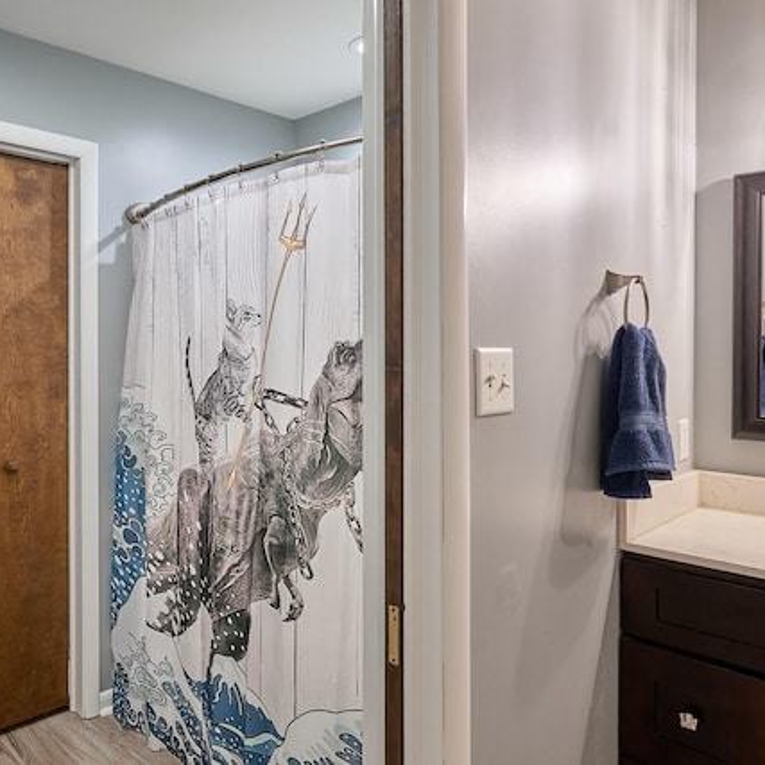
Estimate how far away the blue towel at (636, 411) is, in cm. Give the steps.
Opposite edges: (637, 326), (636, 499)
Actual size ≈ 35.1 cm
Apparent size = √((637 − 636)² + (499 − 326)²) = 173 px
Focal length ≈ 680 px
Distance from the camera = focal length × actual size ÷ apparent size = 680 × 35.1 ÷ 173 = 138.0 cm
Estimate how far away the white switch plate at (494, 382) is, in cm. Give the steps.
Opposite edges: (493, 347), (495, 416)
Actual size ≈ 11.4 cm
Apparent size = √((495 − 493)² + (416 − 347)²) = 69 px
Distance from the camera = focal length × actual size ÷ apparent size = 680 × 11.4 ÷ 69 = 112.3 cm
